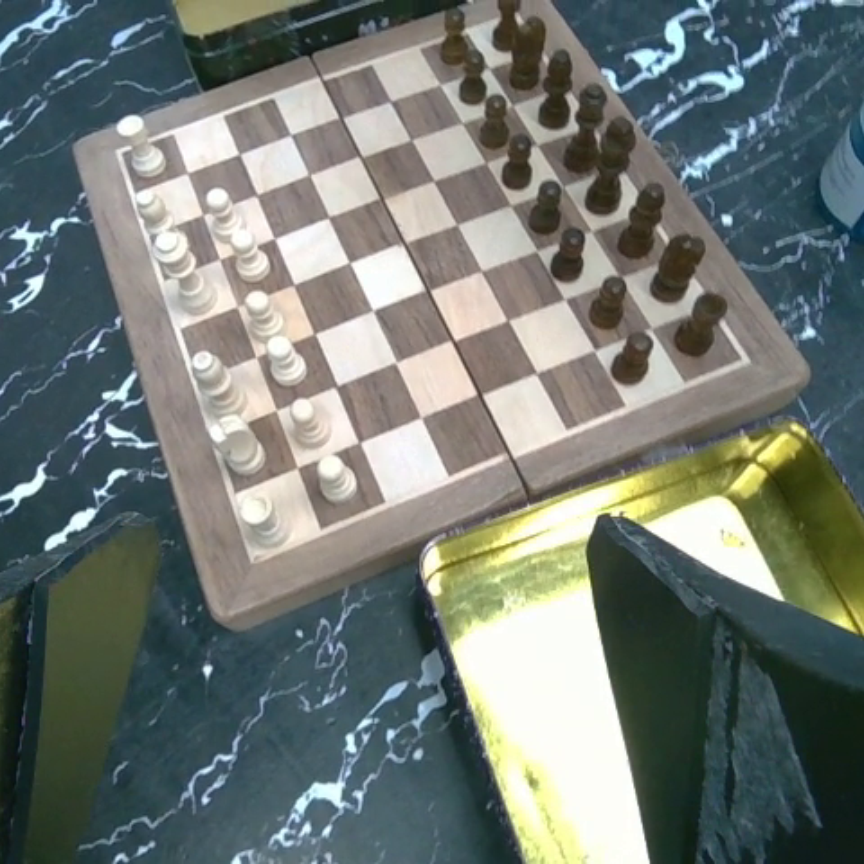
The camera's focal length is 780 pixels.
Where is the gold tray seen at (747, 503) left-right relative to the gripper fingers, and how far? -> right: 6.4 inches
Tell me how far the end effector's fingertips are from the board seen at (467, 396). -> approximately 8.4 inches
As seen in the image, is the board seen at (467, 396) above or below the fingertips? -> above
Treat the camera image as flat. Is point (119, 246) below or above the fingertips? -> above
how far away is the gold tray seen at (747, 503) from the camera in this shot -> approximately 13.7 inches
